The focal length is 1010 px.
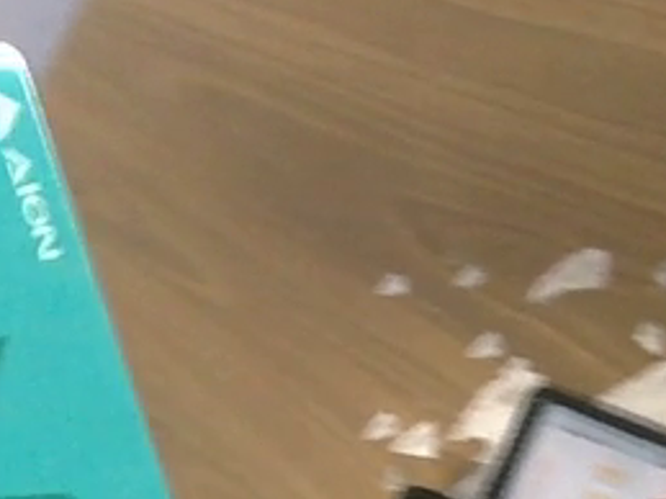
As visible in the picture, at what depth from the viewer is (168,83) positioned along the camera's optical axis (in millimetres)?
520

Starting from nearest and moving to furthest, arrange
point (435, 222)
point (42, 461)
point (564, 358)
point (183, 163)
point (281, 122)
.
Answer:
point (42, 461)
point (564, 358)
point (435, 222)
point (281, 122)
point (183, 163)

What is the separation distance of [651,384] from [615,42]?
0.119 metres

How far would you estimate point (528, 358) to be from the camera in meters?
0.307

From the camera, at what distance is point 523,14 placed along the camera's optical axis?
0.365m

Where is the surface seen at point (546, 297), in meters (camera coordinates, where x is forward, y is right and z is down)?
(0.311, 0.067, 0.015)

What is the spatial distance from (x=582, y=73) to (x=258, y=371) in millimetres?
163

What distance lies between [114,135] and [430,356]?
10.54 inches

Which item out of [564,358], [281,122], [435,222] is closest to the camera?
[564,358]

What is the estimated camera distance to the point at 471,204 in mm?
347

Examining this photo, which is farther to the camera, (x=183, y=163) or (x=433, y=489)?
(x=183, y=163)

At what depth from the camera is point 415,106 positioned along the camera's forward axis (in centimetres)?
38.6

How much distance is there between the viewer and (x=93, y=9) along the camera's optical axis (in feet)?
2.010

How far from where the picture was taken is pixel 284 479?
35.9 centimetres

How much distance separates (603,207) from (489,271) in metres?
0.043

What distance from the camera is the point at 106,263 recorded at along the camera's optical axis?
499mm

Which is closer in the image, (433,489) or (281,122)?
(433,489)

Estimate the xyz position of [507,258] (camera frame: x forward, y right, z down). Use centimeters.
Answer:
(32.7, 5.7, 0.3)

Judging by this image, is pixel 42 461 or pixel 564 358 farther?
pixel 564 358

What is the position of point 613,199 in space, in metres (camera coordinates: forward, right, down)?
(0.308, 0.086, -0.015)

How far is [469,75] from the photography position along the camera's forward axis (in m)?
0.372

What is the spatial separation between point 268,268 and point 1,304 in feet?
0.963
